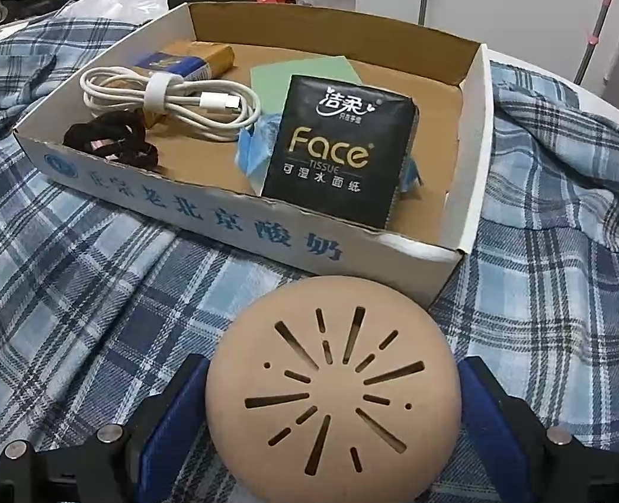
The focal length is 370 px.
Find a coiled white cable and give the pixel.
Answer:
[167, 101]

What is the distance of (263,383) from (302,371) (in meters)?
0.012

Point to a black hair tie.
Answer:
(111, 143)

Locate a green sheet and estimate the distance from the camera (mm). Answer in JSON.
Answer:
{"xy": [278, 82], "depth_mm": 217}

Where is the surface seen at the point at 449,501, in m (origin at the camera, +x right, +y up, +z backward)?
(0.044, -0.081, -0.091)

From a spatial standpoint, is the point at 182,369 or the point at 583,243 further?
the point at 583,243

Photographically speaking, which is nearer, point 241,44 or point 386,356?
point 386,356

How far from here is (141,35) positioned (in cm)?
21.8

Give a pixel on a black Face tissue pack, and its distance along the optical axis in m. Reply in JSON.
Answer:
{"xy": [339, 151], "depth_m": 0.126}

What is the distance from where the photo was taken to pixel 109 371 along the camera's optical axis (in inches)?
4.73

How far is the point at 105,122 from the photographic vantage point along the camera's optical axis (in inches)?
6.38

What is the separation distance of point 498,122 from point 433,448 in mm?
203

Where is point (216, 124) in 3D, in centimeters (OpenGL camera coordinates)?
(-5.0, 6.8, -18.2)

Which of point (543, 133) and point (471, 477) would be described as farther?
point (543, 133)

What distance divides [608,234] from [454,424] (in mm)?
152

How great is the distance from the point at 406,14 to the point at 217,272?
1.294m

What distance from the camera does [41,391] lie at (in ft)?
0.364

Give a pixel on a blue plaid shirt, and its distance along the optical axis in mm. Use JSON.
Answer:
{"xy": [599, 234], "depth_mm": 151}

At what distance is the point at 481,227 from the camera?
158 mm

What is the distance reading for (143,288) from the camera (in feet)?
0.463

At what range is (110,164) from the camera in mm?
130

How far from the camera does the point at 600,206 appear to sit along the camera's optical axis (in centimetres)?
15.4

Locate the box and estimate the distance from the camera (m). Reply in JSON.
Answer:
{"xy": [238, 217], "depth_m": 0.125}
